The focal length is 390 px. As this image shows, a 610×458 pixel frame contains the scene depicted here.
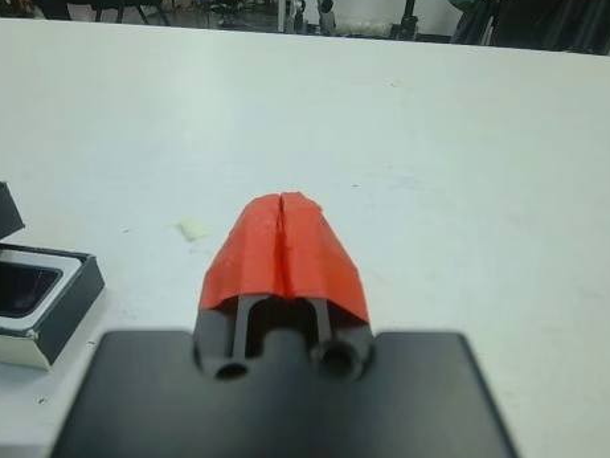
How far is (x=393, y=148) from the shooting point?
0.33m

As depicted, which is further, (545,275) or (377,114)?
(377,114)

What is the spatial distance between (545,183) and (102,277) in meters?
0.30

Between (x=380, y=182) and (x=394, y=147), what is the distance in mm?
59

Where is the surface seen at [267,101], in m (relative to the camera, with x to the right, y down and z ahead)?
(-0.038, -0.128, 0.399)

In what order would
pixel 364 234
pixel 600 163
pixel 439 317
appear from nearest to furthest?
pixel 439 317 < pixel 364 234 < pixel 600 163

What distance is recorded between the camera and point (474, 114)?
393 millimetres

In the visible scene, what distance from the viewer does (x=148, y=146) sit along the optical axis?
31.3 centimetres

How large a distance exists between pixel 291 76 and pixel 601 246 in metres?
0.35

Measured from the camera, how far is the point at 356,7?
290.4cm

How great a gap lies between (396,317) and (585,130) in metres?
0.31

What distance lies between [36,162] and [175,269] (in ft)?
0.56

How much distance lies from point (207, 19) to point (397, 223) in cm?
335.4

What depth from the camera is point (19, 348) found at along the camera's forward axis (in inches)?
5.67

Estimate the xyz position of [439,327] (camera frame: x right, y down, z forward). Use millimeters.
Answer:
(63, 46, 188)

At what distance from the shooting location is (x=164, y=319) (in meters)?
0.18

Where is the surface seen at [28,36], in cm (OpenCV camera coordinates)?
(-41.2, -28.7, 56.6)

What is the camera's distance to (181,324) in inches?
7.01

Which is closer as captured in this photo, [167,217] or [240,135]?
[167,217]

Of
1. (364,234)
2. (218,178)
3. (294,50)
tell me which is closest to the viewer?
(364,234)

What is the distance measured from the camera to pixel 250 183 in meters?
0.28

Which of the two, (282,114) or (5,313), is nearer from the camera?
(5,313)

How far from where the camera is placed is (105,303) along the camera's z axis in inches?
7.28
